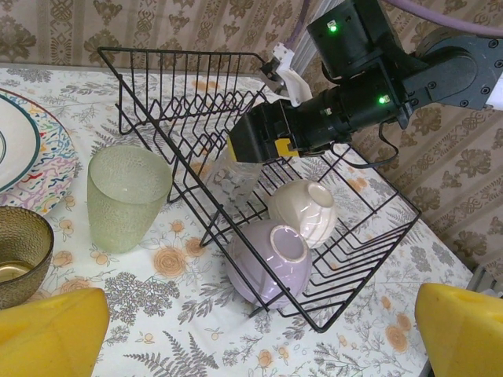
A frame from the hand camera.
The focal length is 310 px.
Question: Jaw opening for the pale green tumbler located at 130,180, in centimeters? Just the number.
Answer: 7.2

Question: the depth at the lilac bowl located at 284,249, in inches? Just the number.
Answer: 14.3

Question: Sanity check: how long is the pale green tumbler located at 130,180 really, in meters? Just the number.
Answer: 0.118

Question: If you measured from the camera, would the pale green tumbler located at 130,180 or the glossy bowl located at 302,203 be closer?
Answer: pale green tumbler

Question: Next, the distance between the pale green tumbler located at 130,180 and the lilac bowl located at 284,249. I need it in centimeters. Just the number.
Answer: 18.8

